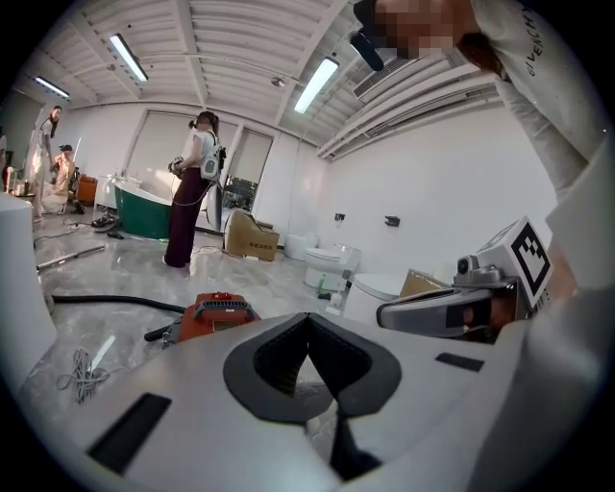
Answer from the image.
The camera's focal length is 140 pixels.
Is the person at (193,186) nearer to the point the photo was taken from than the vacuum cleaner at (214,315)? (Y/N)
N
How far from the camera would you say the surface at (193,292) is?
91.2 cm
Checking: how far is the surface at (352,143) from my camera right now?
262.1 cm
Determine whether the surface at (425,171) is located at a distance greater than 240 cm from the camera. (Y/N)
N
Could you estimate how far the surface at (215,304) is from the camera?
29.8 cm
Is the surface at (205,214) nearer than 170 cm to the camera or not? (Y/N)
N
